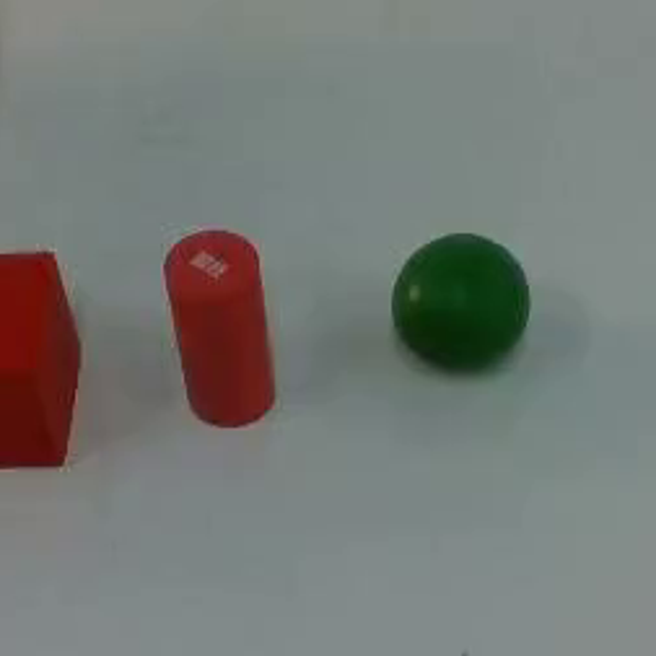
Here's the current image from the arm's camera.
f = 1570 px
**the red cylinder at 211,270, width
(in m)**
0.027

